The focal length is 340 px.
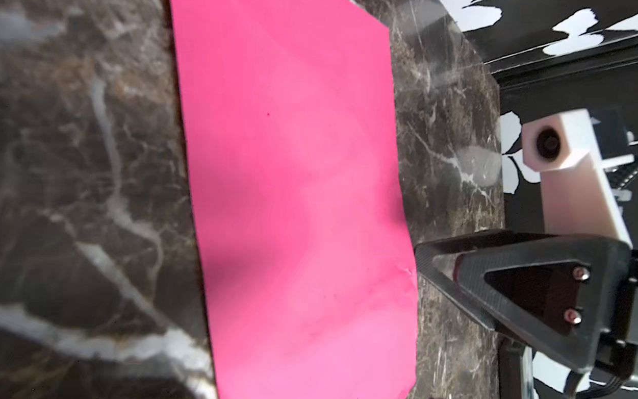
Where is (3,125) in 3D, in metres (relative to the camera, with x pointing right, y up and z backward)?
(-0.060, 0.013, -0.065)

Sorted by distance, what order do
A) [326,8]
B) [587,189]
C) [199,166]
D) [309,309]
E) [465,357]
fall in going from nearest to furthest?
[199,166], [309,309], [326,8], [587,189], [465,357]

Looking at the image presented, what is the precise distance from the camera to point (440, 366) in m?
0.269

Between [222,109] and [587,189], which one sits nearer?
[222,109]

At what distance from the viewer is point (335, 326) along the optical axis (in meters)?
0.148

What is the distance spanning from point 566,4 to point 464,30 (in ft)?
0.363

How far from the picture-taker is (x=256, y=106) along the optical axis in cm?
11.9

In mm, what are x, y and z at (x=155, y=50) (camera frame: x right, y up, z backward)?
(-43, 36, -91)

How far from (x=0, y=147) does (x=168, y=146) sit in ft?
0.113

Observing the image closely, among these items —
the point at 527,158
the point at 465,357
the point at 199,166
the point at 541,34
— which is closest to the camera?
the point at 199,166

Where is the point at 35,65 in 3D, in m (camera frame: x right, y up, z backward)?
(-0.057, 0.025, -0.070)

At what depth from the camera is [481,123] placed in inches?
17.61

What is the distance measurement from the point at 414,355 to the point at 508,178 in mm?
545

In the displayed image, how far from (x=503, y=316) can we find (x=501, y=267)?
2.3cm

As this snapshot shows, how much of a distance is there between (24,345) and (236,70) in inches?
3.41

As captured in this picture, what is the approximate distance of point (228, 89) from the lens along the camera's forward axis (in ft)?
0.359

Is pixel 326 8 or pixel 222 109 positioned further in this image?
pixel 326 8

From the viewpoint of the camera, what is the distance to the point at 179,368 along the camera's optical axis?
0.293 ft

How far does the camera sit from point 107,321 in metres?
0.076

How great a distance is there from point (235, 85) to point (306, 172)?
4.2 centimetres

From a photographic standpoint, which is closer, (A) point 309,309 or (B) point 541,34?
(A) point 309,309

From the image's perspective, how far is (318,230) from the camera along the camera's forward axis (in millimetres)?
142

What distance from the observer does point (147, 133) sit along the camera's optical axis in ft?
0.287
